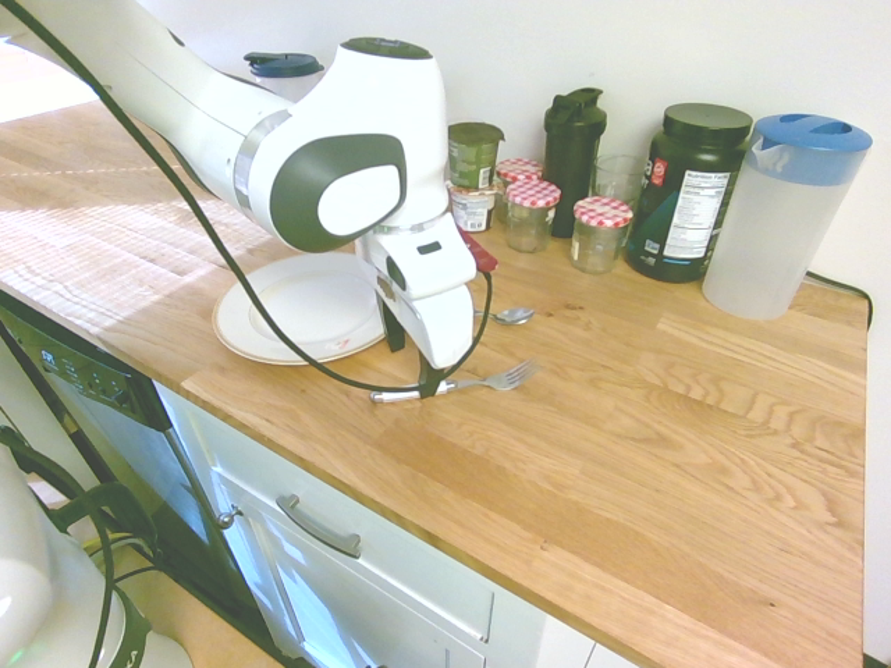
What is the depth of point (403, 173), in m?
0.398
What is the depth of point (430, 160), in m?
0.430
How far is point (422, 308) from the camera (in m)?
0.459
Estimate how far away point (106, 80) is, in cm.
34.3
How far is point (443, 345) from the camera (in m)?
0.480
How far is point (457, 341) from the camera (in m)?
0.484
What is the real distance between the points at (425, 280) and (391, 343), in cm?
21.2
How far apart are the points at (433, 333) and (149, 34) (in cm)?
28.5
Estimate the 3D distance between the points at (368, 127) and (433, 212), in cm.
10.2
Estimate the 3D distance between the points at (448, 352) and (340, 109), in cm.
21.7
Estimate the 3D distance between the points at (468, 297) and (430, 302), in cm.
3.4
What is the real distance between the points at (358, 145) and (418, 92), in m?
0.067
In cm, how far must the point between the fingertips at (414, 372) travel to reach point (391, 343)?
4.5
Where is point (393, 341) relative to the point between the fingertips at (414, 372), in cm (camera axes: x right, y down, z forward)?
-2.5, -3.5, 1.3
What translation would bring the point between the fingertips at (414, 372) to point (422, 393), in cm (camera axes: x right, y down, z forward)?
1.2, 1.9, -4.6
